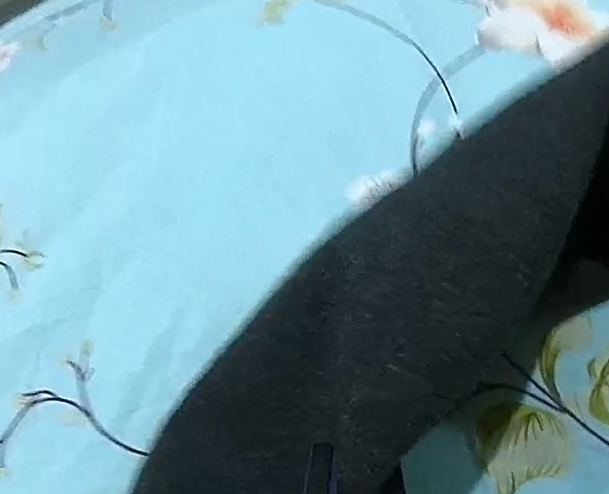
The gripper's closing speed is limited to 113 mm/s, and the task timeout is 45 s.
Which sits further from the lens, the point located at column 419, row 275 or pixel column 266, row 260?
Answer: Pixel column 266, row 260.
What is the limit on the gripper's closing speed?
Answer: 113 mm/s
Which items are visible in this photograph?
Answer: Floral sheet, dark item, gripper tip
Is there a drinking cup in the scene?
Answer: No, there is no drinking cup in the scene.
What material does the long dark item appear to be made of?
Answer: Fabric
